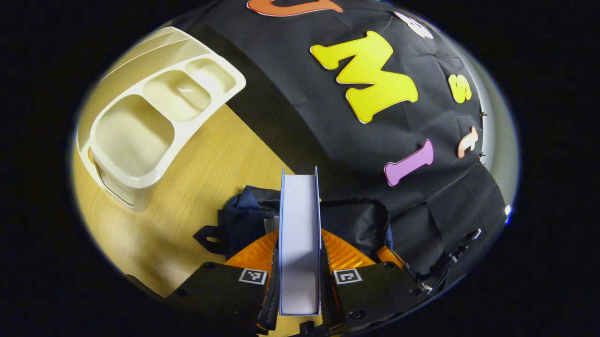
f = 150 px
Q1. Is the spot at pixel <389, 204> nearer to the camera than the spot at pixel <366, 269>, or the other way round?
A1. The spot at pixel <366, 269>

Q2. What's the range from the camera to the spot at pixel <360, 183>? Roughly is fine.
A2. 0.63 m

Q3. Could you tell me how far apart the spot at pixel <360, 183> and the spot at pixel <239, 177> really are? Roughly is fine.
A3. 0.51 m

